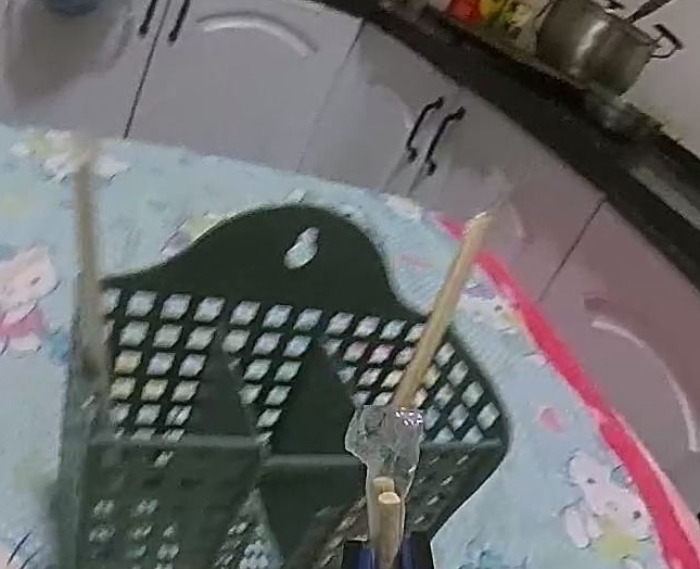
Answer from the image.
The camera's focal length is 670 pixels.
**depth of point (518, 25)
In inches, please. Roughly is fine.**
63

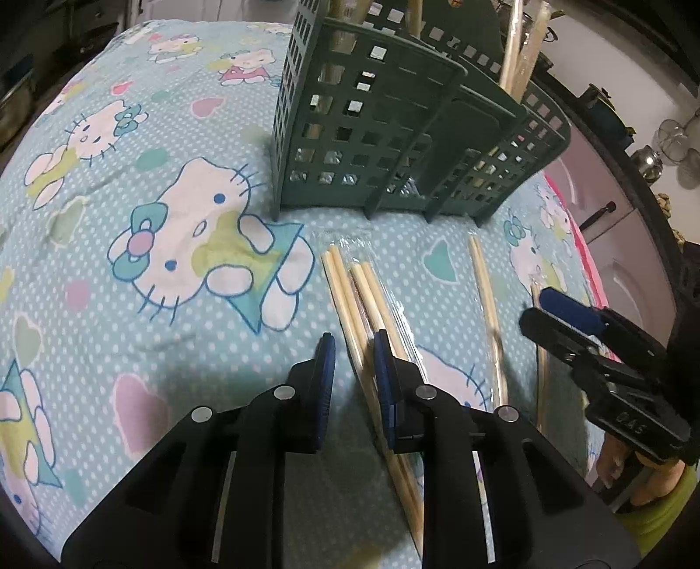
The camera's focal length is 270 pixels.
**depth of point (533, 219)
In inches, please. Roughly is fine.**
10

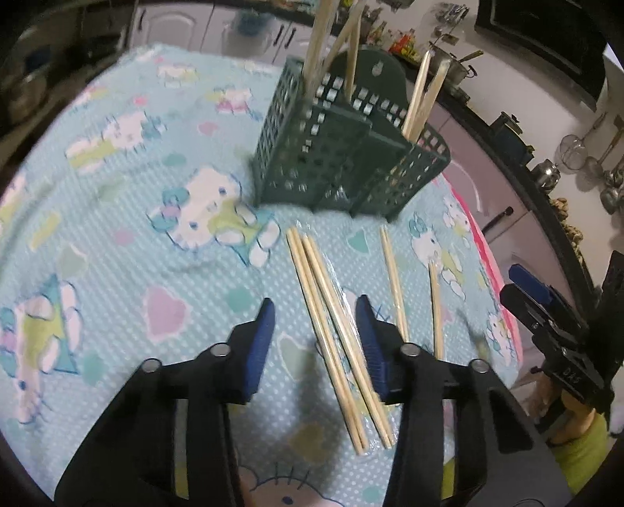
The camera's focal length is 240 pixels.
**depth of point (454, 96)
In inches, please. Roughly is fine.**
27

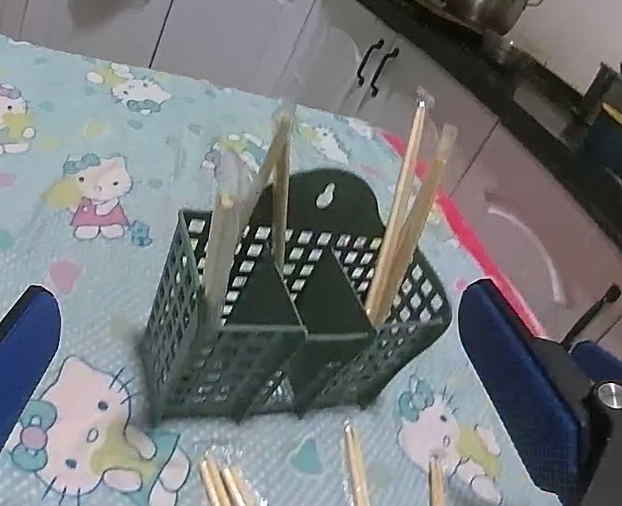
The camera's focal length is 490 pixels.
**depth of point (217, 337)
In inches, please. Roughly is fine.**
9

